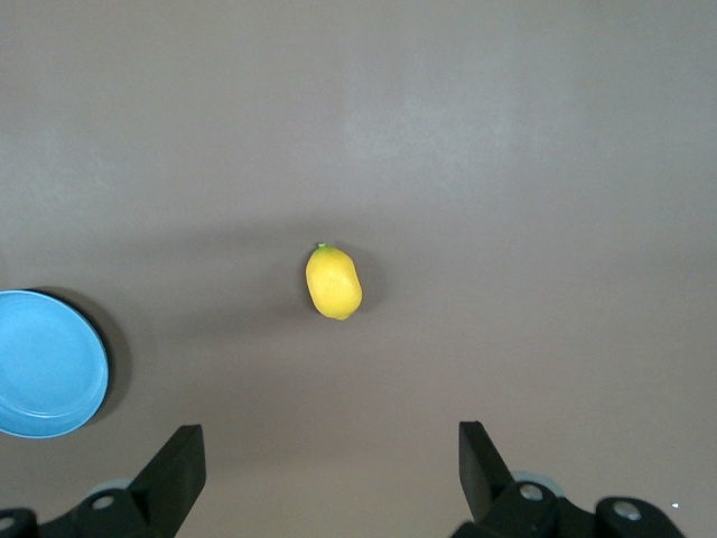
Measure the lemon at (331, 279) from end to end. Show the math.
Actual size: about 9.3 cm
Opposite edges: (321, 244), (344, 319)
Apparent size = sqrt((344 - 321)^2 + (319 - 244)^2) = 78 px
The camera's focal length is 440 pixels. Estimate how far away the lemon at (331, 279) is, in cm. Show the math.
Distance from the camera = focal length * actual size / apparent size = 440 * 9.3 / 78 = 52.5 cm
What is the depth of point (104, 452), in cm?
59.2
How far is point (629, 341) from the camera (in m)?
0.565
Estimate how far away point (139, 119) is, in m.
0.505
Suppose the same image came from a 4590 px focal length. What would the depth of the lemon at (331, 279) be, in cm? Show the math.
Distance from the camera = focal length * actual size / apparent size = 4590 * 9.3 / 78 = 547.3 cm
